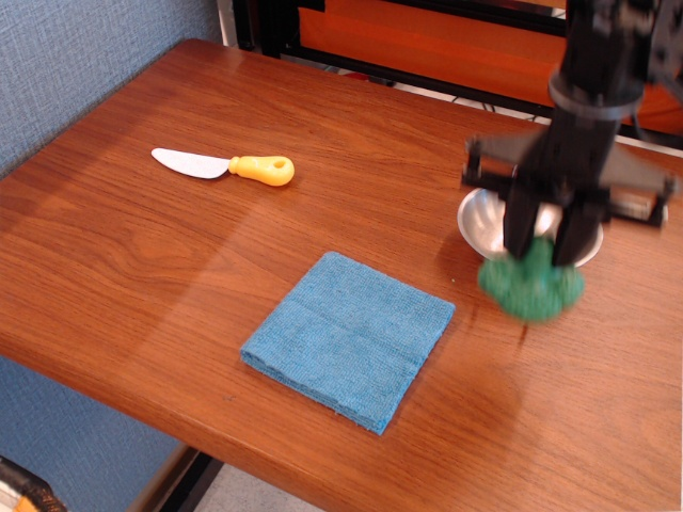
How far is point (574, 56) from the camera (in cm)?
27.3
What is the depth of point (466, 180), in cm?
34.5
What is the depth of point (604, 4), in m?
0.263
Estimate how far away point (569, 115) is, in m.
0.287
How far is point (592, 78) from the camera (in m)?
0.271
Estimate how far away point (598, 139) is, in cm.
29.1
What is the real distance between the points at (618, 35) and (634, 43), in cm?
0.7
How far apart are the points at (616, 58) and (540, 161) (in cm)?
6.6
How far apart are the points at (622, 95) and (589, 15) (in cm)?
3.7
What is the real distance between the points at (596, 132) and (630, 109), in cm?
1.9
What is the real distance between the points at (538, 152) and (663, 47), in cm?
8.4
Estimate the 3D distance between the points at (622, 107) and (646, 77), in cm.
1.6
